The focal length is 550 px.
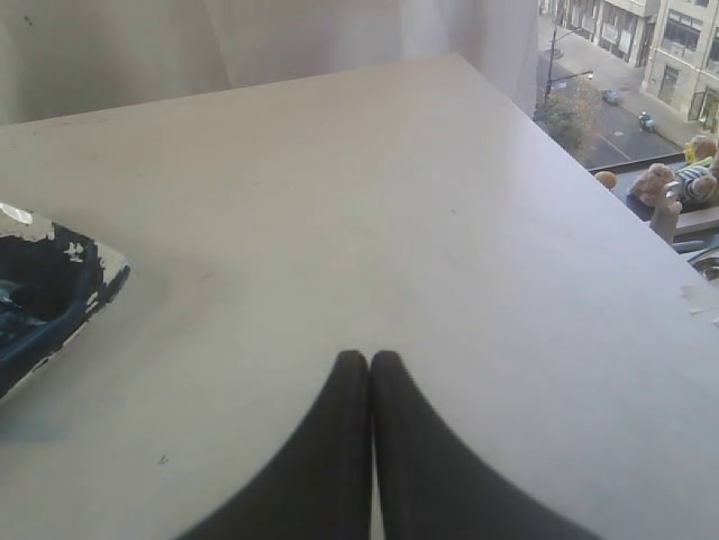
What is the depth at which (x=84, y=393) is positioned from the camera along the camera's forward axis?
0.323 m

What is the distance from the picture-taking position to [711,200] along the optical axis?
169.1cm

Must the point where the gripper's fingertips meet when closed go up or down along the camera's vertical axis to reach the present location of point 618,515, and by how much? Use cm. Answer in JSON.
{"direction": "down", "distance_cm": 8.3}

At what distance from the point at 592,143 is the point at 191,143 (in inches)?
77.13

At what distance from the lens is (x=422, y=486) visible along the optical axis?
0.228ft

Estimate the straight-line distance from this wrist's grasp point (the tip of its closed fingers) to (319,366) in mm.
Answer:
207

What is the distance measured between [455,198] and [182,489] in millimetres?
289

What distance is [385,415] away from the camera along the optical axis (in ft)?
0.297

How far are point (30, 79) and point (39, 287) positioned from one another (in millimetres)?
443

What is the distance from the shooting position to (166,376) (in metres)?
0.328

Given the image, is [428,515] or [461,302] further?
[461,302]

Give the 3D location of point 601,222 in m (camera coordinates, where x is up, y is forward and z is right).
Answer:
(0.017, 0.406, 0.177)

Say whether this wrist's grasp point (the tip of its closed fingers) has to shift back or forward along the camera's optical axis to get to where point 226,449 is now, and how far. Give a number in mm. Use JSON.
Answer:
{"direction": "forward", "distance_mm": 165}

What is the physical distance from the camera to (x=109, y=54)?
0.721m

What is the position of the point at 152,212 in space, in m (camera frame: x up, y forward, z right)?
(0.029, 0.477, -0.177)

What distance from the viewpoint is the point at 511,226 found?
1.354 feet

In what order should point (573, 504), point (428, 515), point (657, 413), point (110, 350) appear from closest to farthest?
1. point (428, 515)
2. point (573, 504)
3. point (657, 413)
4. point (110, 350)

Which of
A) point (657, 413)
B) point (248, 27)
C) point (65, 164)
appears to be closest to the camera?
point (657, 413)

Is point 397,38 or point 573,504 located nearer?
point 573,504

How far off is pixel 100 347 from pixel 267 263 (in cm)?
12.1

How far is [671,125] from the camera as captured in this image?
2241mm

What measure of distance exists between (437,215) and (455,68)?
0.314 metres

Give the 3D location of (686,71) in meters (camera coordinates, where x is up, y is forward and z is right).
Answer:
(0.756, 2.423, 1.424)

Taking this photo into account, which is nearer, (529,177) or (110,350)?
(110,350)

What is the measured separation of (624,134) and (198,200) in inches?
84.32

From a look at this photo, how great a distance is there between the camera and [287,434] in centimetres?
28.8

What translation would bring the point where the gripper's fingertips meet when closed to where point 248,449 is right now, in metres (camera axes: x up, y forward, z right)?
(-0.070, 0.164, -0.058)
